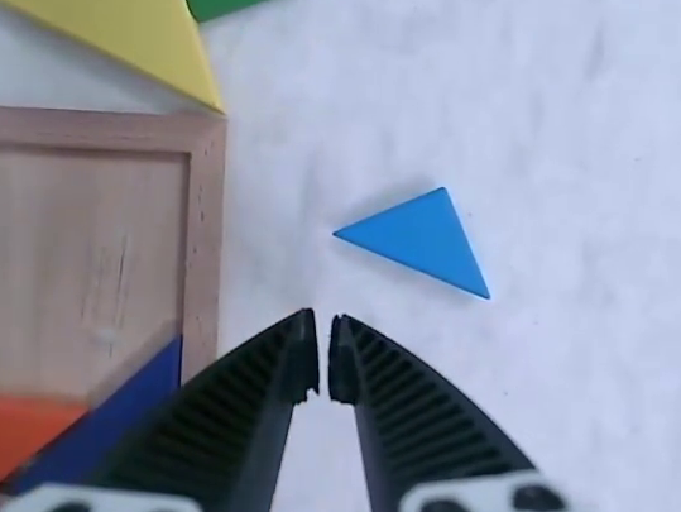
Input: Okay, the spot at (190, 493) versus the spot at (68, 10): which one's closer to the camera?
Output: the spot at (190, 493)
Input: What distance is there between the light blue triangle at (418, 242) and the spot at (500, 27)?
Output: about 68 mm
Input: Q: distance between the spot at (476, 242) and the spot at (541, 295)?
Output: about 25 mm
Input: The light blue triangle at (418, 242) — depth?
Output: about 161 mm
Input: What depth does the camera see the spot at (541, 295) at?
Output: about 168 mm
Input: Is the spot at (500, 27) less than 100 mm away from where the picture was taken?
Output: no
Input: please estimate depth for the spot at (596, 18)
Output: about 165 mm
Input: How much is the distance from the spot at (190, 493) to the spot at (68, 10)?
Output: about 141 mm
